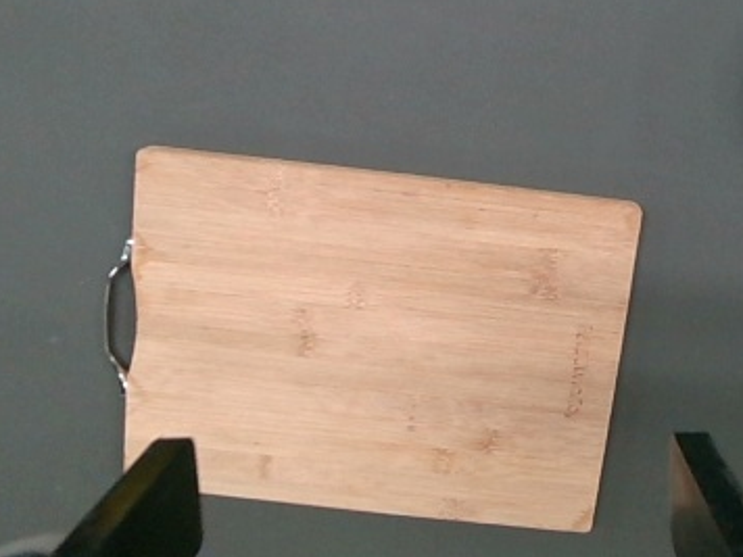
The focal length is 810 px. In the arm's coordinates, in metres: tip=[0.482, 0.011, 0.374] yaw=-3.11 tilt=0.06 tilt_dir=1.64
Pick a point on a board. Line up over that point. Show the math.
Board: pixel (368, 328)
Where the gripper would land: (471, 196)
Error right in the image ≈ -0.071 m
Error up in the image ≈ -0.088 m
Image right, in the arm's axes = (cos(yaw), sin(yaw)) = (cos(-3.11), sin(-3.11)) = (-1.000, -0.032)
Image up, in the arm's axes = (-sin(yaw), cos(yaw)) = (0.032, -1.000)
Move = error right * image right + error up * image up = -0.071 * (-1.000, -0.032) + (-0.088) * (0.032, -1.000) = (0.068, 0.090) m
Goal = tip + move = (0.482, 0.011) + (0.068, 0.090) = (0.550, 0.101) m
Length of the move = sqrt(0.068^2 + 0.090^2) = 0.113 m
Lined up before the move (within 0.02 m)? 0.113 >= 0.02, so no
